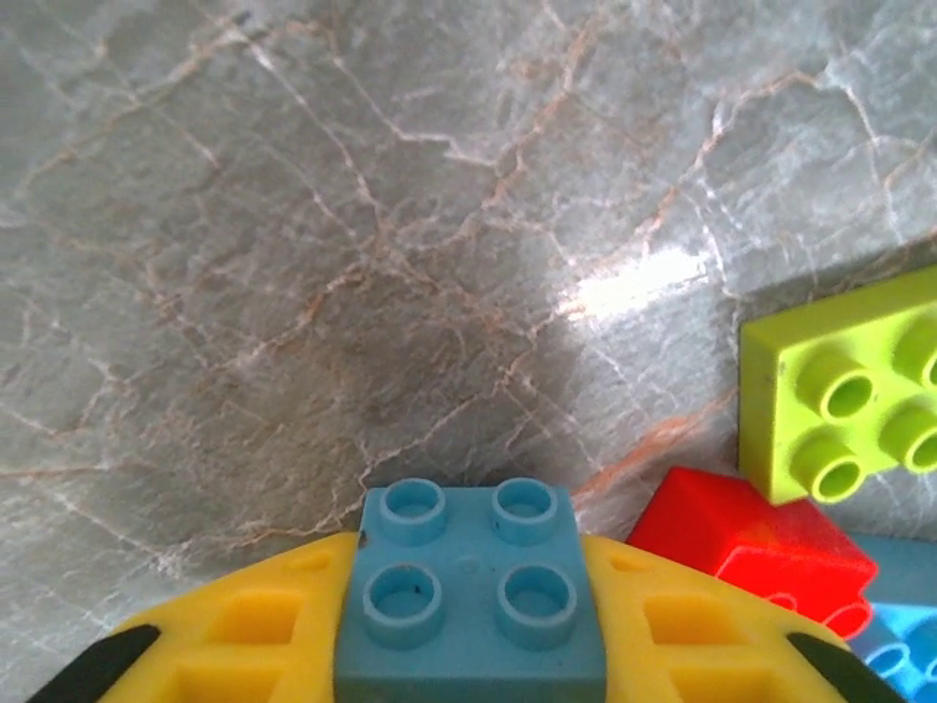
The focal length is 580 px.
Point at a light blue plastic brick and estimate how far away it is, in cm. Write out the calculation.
Pixel: (470, 608)
Endpoints: (347, 590), (590, 590)
Size in the image = 590 − 347 = 243 px
True size ≈ 3.2 cm
Distance = focal length × true size ÷ size in the image = 580 × 3.2 ÷ 243 = 7.6 cm
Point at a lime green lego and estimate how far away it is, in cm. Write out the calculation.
Pixel: (838, 396)
Endpoints: (838, 296), (838, 501)
Size in the image = 501 − 296 = 205 px
True size ≈ 3.3 cm
Distance = focal length × true size ÷ size in the image = 580 × 3.3 ÷ 205 = 9.3 cm
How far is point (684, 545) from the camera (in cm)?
9.6
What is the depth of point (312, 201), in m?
0.070
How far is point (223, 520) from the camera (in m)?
0.089
